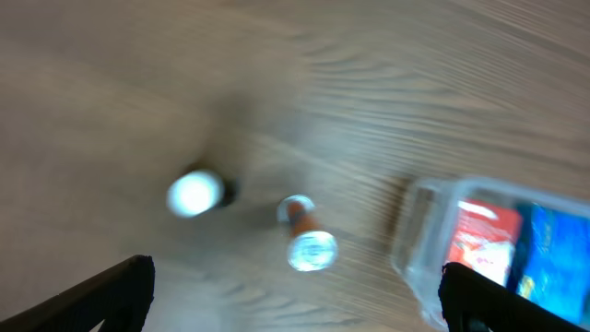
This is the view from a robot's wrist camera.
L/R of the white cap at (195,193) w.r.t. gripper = left
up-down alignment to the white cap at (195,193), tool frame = down 3.8 centimetres
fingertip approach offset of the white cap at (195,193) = 11.2 centimetres
